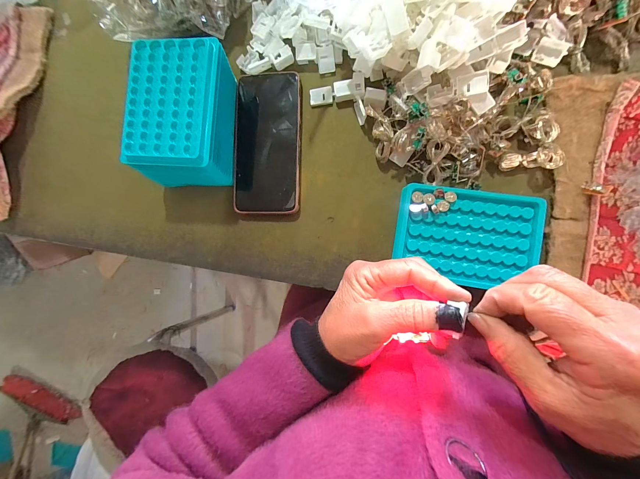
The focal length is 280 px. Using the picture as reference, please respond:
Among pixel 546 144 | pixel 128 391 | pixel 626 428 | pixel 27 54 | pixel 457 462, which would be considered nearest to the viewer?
pixel 626 428

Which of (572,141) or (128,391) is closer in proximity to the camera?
(572,141)

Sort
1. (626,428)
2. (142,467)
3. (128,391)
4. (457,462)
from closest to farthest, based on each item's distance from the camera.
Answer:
(626,428)
(457,462)
(142,467)
(128,391)

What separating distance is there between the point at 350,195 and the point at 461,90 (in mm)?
148

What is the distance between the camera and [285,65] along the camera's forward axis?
334 millimetres

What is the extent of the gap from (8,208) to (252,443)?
0.436m

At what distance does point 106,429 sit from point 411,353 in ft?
2.275

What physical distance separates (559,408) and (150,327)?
125.8cm

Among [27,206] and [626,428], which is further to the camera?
[27,206]

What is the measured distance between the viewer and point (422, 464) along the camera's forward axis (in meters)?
0.180

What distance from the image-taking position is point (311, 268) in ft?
1.069

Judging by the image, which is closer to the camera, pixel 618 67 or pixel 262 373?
pixel 262 373

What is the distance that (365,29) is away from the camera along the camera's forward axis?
27.5 centimetres

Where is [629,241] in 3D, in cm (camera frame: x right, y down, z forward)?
(30.5, 0.2, 27.6)

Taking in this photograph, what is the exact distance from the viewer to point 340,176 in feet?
1.067

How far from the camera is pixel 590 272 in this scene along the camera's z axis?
278 millimetres

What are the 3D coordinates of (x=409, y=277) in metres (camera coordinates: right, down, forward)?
(0.072, 0.031, 0.224)

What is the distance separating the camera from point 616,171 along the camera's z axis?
28.0 centimetres

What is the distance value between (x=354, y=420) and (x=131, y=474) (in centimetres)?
19.1

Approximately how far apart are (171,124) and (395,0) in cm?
24.1

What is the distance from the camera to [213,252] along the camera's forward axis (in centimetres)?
34.2

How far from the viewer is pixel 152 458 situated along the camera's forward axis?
241 millimetres

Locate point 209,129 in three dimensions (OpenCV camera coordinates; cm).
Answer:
(-11.0, -11.0, 27.8)
